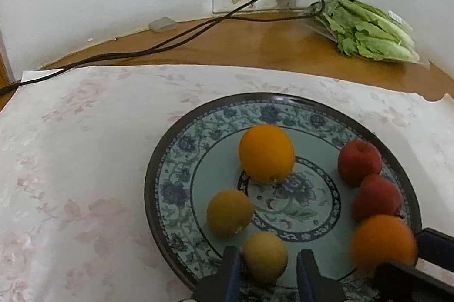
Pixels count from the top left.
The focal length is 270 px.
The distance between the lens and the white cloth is 11.5 cm.
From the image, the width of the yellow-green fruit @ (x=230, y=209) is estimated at 2.5 cm.
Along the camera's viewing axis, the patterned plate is 16.6 cm out.
